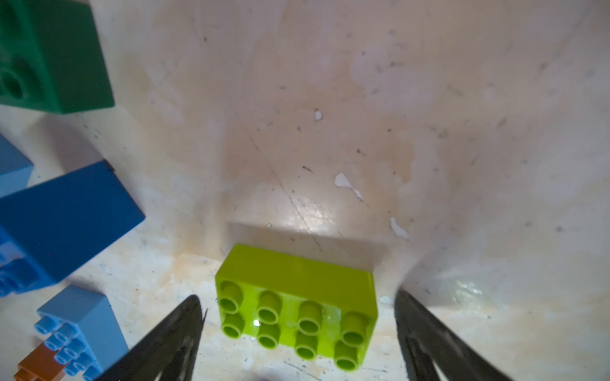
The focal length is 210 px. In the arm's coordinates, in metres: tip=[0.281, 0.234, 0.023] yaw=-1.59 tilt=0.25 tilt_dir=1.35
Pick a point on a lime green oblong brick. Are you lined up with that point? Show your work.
Lime green oblong brick: at (296, 303)
Going straight down, the gripper lands at: (299, 306)
Error right in the picture: about 0.001 m
Error up in the picture: about 0.012 m
Picture right, in the arm's axes = (cos(yaw), sin(yaw)) = (cos(-1.59), sin(-1.59)) = (-0.019, -1.000)
Picture up, in the arm's axes = (-sin(yaw), cos(yaw)) = (1.000, -0.019)
Move = error right * picture right + error up * picture up = 0.001 * (-0.019, -1.000) + 0.012 * (1.000, -0.019) = (0.012, -0.001) m
New position = tip + move = (0.281, 0.234) + (0.012, -0.001) = (0.293, 0.233) m
Length of the move = sqrt(0.012^2 + (-0.001)^2) = 0.012 m
Lined up (within 0.02 m)? 0.012 < 0.02, so yes
